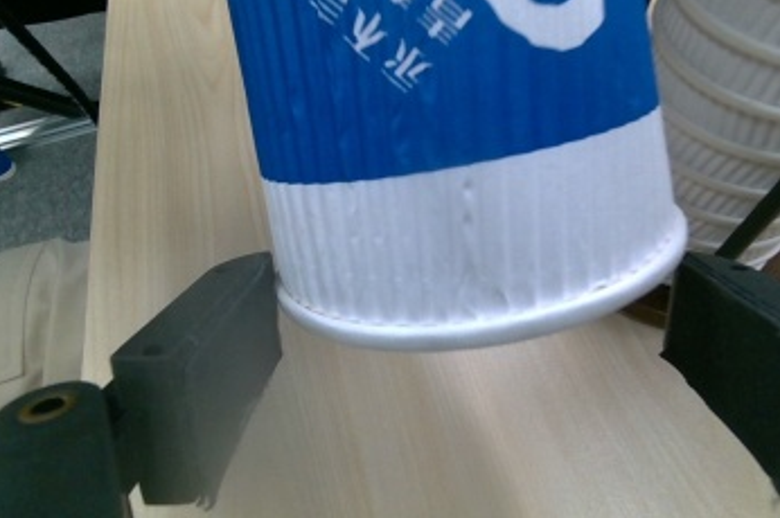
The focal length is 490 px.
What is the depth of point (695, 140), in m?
0.15
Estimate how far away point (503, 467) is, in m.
0.18
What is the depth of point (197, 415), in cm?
6.4
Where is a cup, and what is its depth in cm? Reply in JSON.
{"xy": [476, 219], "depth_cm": 7.1}
